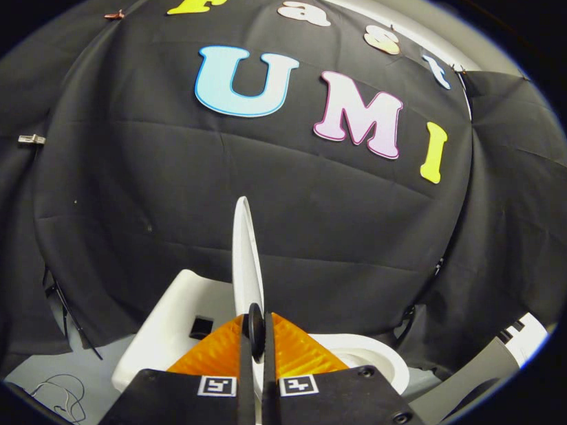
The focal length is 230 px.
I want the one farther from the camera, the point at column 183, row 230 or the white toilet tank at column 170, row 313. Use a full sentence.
Comparing the point at column 183, row 230 with the white toilet tank at column 170, row 313, the object at greater depth is the point at column 183, row 230.
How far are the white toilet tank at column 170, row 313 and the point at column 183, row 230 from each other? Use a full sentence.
The white toilet tank at column 170, row 313 and the point at column 183, row 230 sit about 39cm from each other.
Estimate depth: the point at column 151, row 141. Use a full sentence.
Looking through the camera, the point at column 151, row 141 is about 57cm away.
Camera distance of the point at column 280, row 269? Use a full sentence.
The image puts the point at column 280, row 269 at a depth of 77cm.
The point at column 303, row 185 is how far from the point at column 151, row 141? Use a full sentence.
The segment joining the point at column 151, row 141 and the point at column 303, row 185 has a length of 51cm.
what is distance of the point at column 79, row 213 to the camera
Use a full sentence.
The range from the camera to the point at column 79, row 213 is 54cm.
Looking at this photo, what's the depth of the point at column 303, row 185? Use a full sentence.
The point at column 303, row 185 lies at roughly 73cm from the camera.
